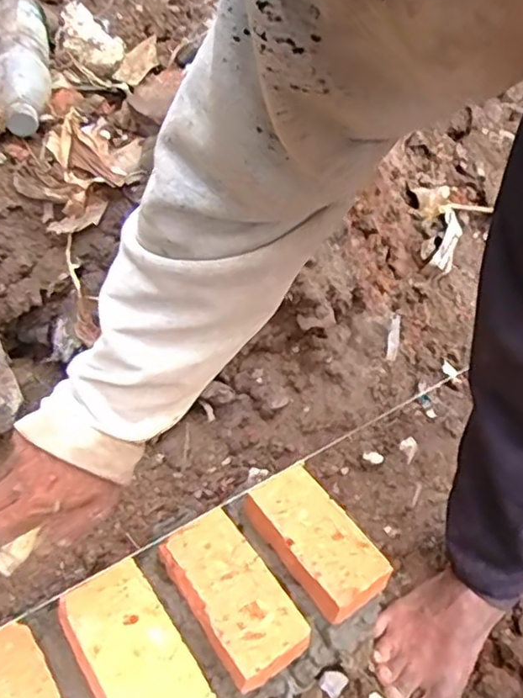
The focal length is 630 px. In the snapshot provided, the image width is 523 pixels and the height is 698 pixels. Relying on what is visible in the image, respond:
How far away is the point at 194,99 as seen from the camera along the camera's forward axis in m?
0.323

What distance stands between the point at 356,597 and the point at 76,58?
687 mm

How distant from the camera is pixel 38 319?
691mm

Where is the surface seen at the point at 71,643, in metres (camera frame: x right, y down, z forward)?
(-0.172, 0.264, 0.583)

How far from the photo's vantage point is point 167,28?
76.5 cm

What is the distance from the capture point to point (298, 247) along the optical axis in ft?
1.231

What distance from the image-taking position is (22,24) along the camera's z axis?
686mm

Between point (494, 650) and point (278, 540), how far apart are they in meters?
0.253

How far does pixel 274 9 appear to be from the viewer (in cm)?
24.4

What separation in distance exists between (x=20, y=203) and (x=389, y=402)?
1.946ft

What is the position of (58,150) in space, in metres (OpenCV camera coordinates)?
(-0.219, -0.214, 0.655)

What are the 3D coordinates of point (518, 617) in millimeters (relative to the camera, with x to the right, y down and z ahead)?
(287, 299, 740)

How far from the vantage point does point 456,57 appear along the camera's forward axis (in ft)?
0.823

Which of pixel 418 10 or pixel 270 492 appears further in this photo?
pixel 270 492

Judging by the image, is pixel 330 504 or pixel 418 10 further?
pixel 330 504

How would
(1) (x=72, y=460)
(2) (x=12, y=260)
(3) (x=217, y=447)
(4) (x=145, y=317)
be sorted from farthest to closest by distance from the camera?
(3) (x=217, y=447)
(2) (x=12, y=260)
(1) (x=72, y=460)
(4) (x=145, y=317)

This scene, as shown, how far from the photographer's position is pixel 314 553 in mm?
659

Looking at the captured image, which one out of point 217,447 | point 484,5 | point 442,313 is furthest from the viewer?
point 442,313

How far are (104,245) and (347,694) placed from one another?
0.527 meters

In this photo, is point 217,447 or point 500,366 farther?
point 217,447

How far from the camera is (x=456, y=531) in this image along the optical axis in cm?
67.8

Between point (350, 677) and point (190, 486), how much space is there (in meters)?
0.275

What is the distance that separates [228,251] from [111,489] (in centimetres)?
21.4
